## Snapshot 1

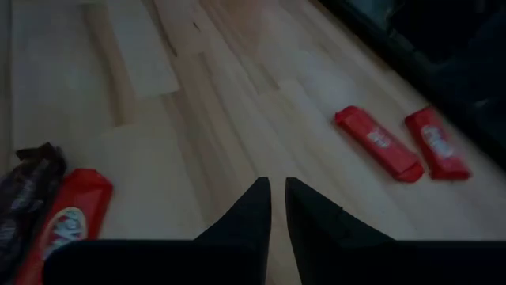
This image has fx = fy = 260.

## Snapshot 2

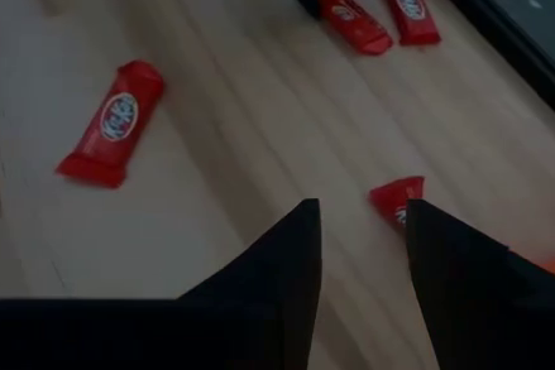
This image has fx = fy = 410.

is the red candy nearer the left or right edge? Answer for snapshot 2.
Right
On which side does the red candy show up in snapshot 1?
Left
